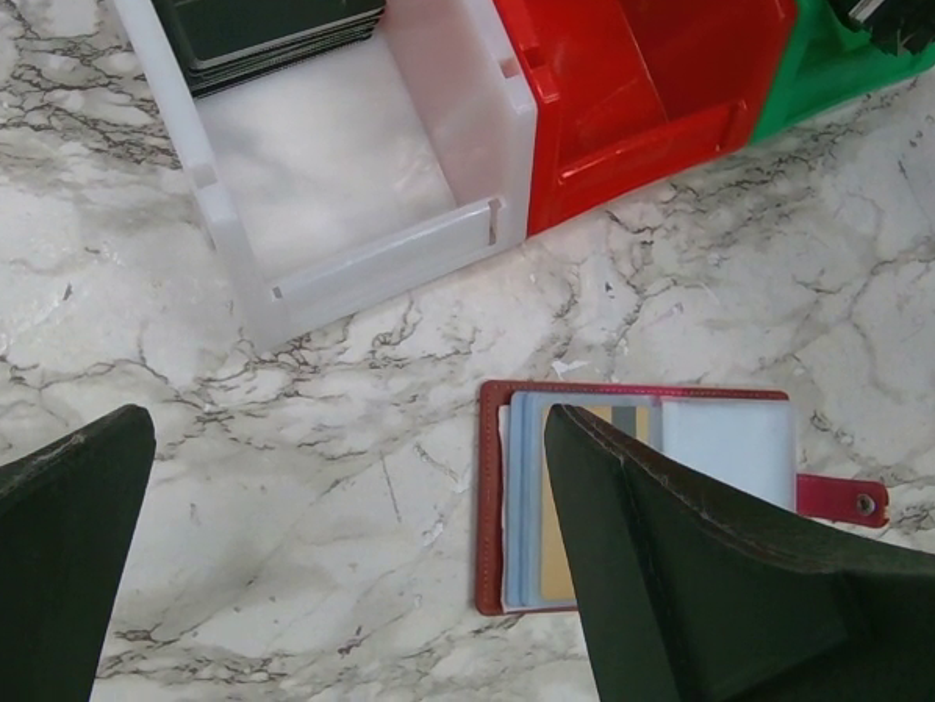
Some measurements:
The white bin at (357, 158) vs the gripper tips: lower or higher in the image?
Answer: higher
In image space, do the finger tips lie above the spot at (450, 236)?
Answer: no
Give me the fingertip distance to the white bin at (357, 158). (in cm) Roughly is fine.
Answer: 18 cm
